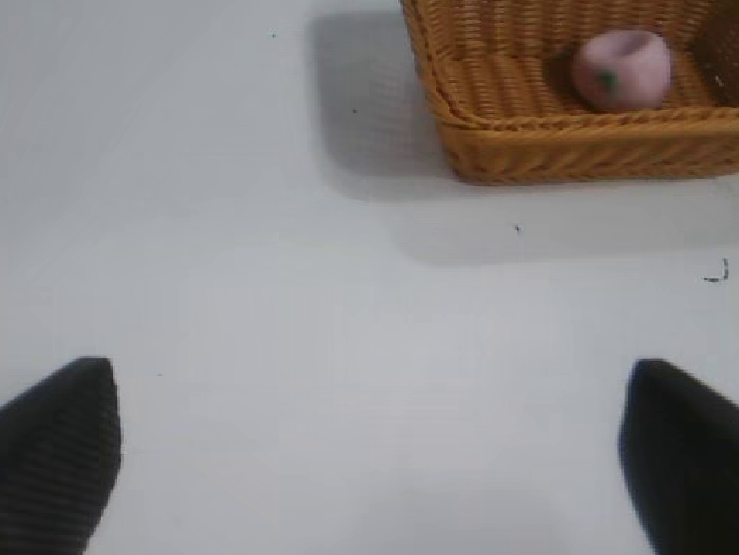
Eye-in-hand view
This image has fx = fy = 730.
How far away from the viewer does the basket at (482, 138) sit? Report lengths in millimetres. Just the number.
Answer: 363
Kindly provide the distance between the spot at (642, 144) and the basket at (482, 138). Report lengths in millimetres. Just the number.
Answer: 94
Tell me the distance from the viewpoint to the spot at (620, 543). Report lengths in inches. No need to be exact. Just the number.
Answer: 13
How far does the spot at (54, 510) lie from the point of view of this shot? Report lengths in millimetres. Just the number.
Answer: 104
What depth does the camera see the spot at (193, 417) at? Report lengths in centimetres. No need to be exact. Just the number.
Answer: 34
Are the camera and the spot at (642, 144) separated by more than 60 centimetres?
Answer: no
